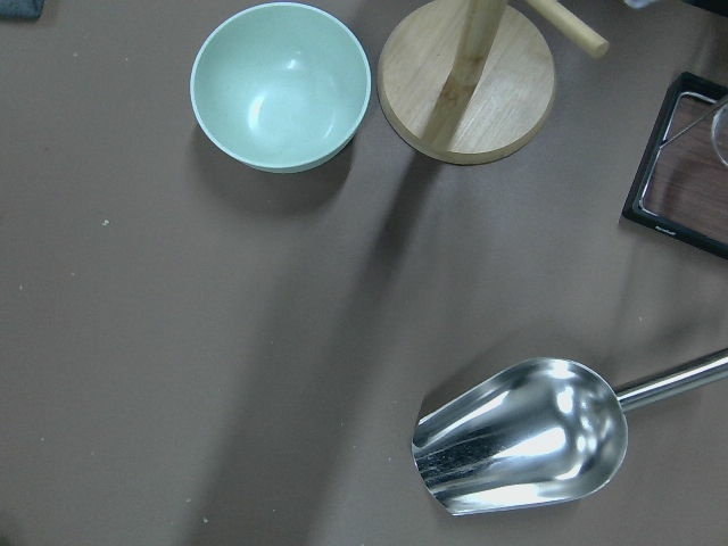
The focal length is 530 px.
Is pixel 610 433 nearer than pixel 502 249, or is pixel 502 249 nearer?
pixel 610 433

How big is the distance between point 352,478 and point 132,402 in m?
0.179

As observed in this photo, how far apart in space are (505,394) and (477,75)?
25.1cm

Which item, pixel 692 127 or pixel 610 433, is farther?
pixel 692 127

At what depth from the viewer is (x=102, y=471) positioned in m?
0.397

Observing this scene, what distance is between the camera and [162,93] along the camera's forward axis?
0.453 meters

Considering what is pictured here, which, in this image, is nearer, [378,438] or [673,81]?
[378,438]

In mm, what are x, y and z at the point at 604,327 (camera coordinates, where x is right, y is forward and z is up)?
(188, 415, -44)

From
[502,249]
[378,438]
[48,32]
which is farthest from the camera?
[48,32]

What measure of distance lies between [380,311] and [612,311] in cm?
18.4

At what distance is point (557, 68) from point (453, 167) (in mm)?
129

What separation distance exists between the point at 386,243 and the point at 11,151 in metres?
0.327

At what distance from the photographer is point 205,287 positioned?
0.422 meters

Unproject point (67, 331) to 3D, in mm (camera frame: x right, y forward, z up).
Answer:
(-236, 416, -48)

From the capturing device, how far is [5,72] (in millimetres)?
457

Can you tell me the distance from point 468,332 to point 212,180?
24.4 centimetres

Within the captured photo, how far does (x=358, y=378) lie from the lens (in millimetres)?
408

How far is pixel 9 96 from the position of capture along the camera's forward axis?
1.487 ft

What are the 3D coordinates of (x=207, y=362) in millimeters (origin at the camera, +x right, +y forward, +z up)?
(-123, 411, -71)

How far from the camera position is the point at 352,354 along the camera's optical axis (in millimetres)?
412

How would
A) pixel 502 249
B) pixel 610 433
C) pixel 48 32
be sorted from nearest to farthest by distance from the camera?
pixel 610 433 < pixel 502 249 < pixel 48 32

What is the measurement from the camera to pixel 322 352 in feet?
1.352

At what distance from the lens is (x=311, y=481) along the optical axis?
0.395 meters
